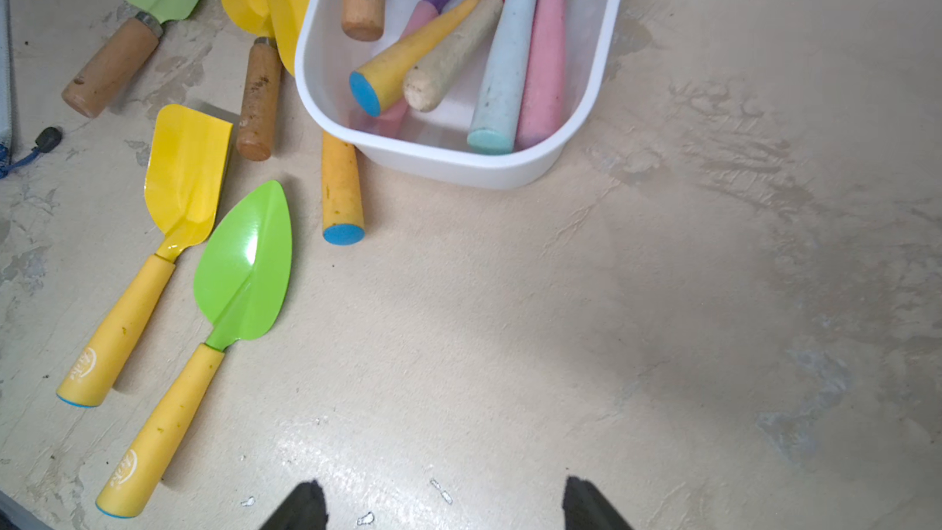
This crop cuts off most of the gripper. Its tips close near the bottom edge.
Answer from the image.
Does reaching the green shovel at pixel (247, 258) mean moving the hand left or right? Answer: left
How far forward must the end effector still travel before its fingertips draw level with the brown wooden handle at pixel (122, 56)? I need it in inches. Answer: 11.1 inches
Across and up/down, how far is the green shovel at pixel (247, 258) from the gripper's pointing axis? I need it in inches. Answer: left by 5.4 inches and down by 0.8 inches
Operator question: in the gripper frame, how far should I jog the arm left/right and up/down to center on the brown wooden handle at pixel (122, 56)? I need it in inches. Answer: left by 9.8 inches and up by 3.9 inches
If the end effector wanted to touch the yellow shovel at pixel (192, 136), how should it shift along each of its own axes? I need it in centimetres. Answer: left by 18.3 centimetres, up by 4.9 centimetres and forward by 23.7 centimetres
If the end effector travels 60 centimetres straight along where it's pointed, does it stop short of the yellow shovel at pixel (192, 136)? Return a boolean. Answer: false
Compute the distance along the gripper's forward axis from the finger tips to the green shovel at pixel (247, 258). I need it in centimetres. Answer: 18.9 centimetres
